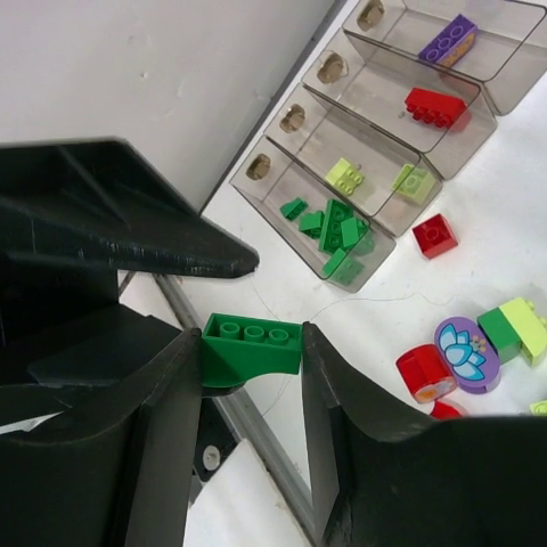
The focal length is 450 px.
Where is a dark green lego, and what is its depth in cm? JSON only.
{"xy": [252, 348], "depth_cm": 13.9}
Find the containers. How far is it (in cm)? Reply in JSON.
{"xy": [512, 57], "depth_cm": 39.7}
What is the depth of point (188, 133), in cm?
74.3
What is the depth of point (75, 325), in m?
0.176
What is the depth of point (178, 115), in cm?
71.6
